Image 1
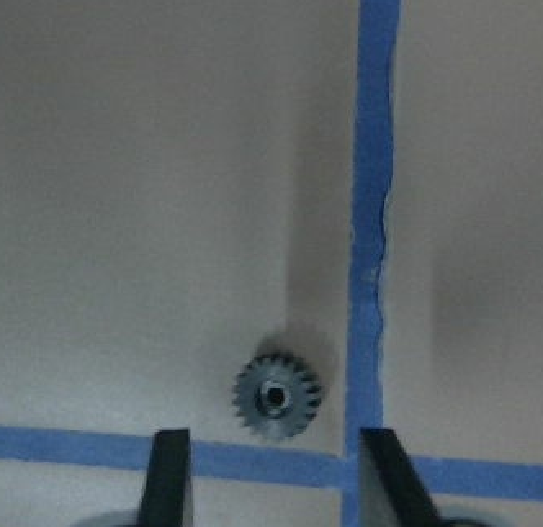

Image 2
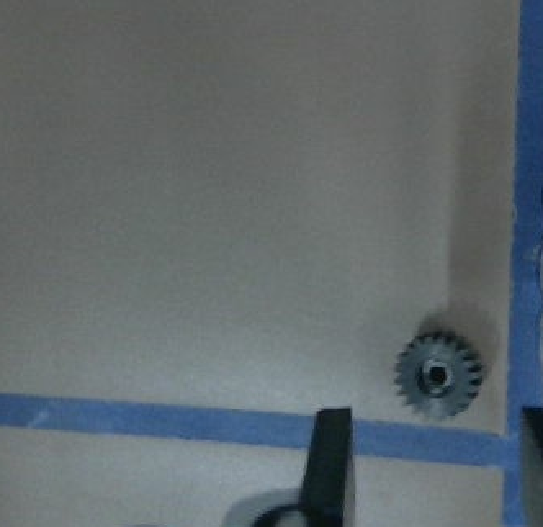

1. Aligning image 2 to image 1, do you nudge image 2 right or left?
left
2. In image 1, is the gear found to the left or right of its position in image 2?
left
